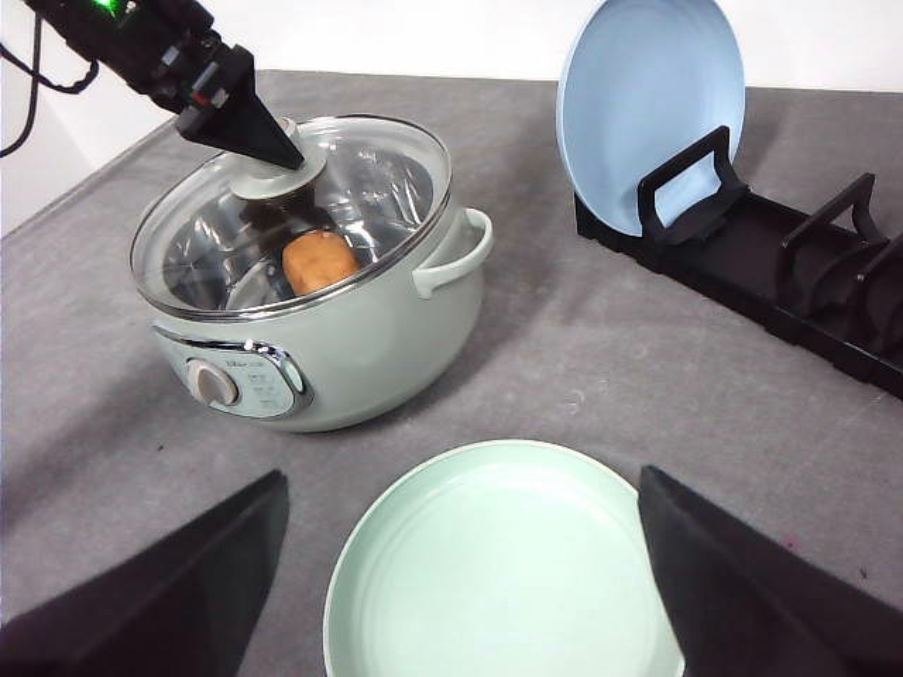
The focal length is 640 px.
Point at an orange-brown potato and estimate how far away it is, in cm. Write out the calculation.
Position in the image: (318, 260)
Edges: (285, 274), (348, 245)
Apparent size = √((348 − 285)² + (274 − 245)²) = 69 px
True size ≈ 5.3 cm
Distance = focal length × true size / apparent size = 640 × 5.3 / 69 = 49.2 cm
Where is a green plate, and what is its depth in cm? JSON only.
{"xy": [497, 563], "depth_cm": 38.3}
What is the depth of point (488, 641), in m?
0.354
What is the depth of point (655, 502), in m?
0.115
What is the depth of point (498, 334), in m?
0.526
